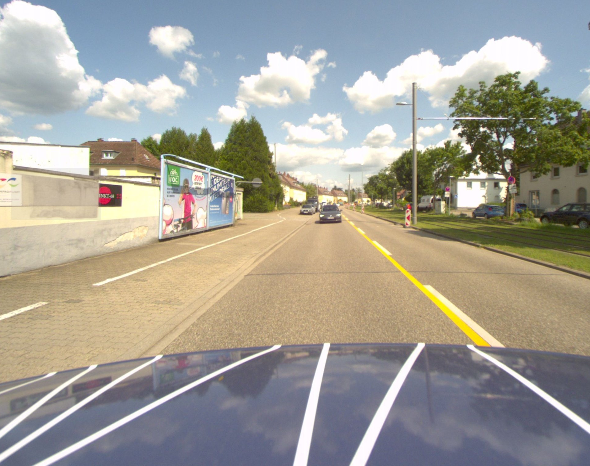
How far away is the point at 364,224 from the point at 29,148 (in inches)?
785

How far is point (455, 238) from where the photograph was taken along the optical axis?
11874mm

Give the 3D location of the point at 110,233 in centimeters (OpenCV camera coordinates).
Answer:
(-495, -4, 837)

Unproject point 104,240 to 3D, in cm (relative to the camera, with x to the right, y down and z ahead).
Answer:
(-498, 15, 816)

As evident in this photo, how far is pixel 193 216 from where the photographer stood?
12783 millimetres

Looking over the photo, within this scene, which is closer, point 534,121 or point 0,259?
point 0,259

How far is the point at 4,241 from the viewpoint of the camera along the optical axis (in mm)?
5857

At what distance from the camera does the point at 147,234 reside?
9.88 metres

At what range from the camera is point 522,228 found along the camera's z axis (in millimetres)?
16877

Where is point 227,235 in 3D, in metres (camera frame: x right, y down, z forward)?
(-3.21, 0.04, 14.36)

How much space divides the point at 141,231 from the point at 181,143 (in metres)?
50.3

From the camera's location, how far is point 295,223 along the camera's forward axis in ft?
73.1

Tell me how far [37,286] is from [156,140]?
56592 millimetres

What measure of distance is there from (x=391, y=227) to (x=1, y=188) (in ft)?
58.5

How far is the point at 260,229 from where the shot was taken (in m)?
17.5

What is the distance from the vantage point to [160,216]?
1038cm

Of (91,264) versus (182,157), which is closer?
(91,264)

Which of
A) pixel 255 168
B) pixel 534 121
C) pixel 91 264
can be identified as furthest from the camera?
pixel 255 168

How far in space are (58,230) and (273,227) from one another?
12.6m

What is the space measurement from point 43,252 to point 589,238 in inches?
774

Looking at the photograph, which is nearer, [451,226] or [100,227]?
[100,227]

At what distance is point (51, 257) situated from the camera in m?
6.77

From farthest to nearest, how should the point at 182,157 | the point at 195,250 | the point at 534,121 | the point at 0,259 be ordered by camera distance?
the point at 182,157
the point at 534,121
the point at 195,250
the point at 0,259
